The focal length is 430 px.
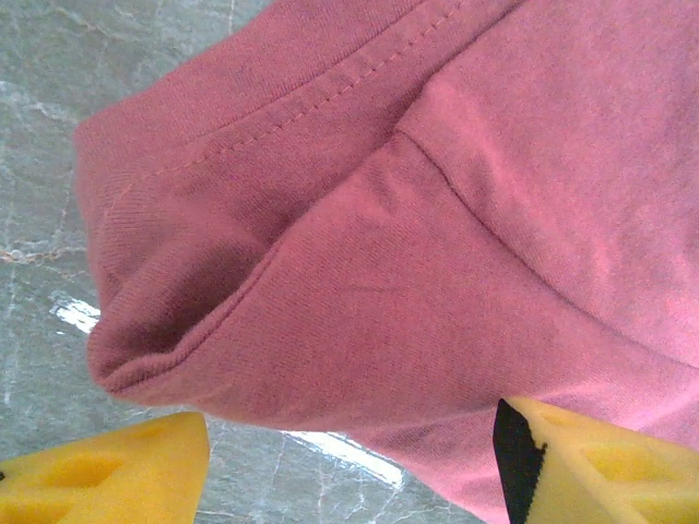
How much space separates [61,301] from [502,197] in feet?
0.339

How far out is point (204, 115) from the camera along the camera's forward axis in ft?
0.290

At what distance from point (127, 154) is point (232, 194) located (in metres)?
0.022

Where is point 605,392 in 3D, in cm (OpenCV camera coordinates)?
(6.4, 3.2, 10.5)

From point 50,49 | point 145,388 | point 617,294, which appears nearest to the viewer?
point 145,388

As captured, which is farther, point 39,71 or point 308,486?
point 308,486

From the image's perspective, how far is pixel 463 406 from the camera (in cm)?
9.4

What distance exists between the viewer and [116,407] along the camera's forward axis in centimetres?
10.7

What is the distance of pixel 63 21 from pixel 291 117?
0.152ft

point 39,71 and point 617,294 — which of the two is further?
point 617,294

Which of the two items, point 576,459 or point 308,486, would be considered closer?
point 576,459

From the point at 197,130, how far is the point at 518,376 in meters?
0.088

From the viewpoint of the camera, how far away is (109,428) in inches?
4.25

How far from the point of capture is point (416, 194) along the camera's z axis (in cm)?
9.3

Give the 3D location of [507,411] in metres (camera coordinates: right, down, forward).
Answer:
(0.033, 0.030, 0.086)

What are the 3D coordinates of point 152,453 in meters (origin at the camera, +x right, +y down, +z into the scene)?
(-0.031, 0.031, 0.069)

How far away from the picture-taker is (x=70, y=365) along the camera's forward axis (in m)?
0.102

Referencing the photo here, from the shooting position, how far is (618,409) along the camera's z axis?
0.109 m

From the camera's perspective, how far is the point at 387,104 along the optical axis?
0.094 m

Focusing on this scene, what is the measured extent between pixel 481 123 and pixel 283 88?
0.044m

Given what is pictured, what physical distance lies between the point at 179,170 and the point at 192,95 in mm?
16

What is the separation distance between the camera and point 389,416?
3.45 inches

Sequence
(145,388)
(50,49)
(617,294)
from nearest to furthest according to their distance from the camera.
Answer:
(145,388)
(50,49)
(617,294)
